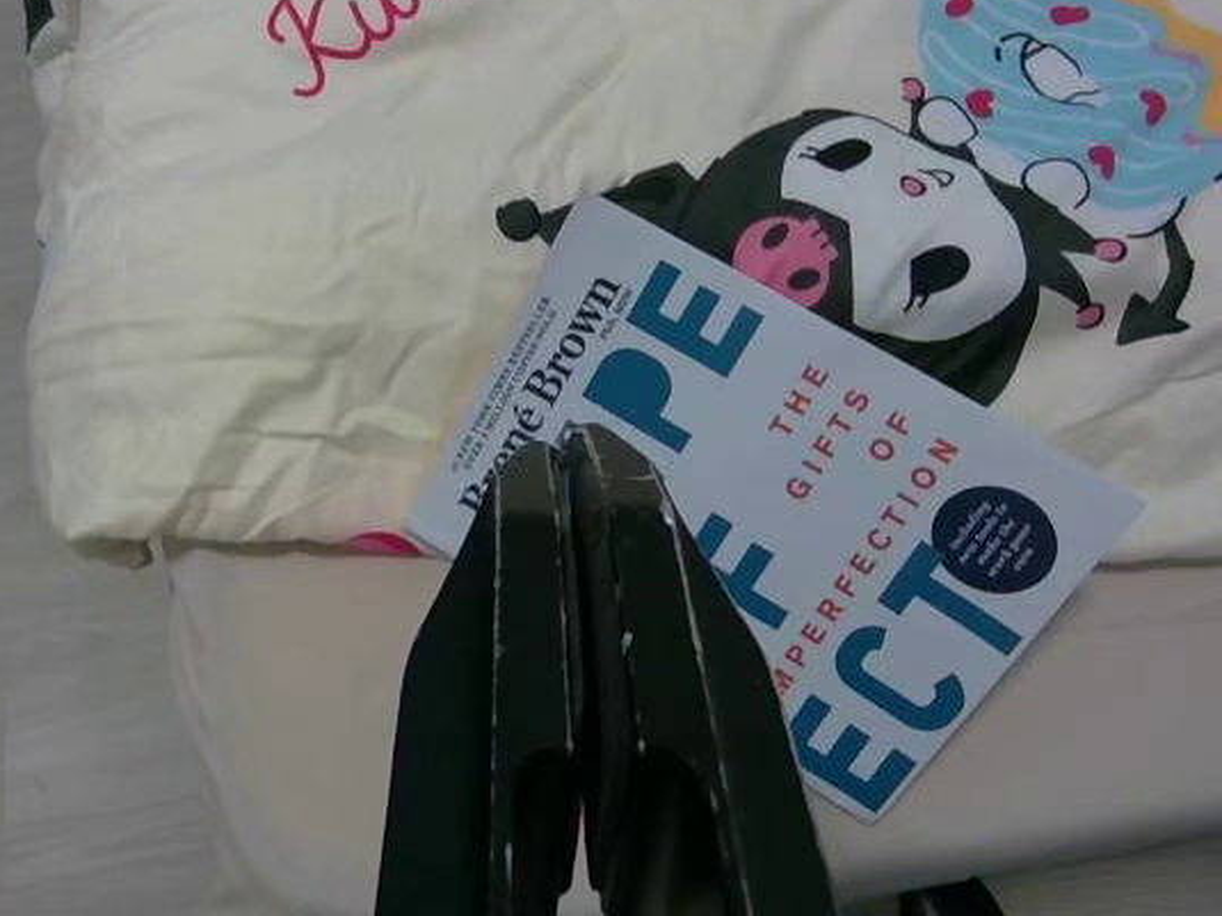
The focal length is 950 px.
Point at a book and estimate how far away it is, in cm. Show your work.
Position in the image: (789, 528)
Edge pixels: (500, 361), (1012, 666)
Apparent span = √((1012 − 500)² + (666 − 361)²) = 596 px
Actual span ≈ 19.0 cm
Distance from the camera = focal length × actual span / apparent span = 950 × 19.0 / 596 = 30.3 cm
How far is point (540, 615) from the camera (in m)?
0.076
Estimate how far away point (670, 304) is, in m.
0.320
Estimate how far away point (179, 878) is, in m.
0.723
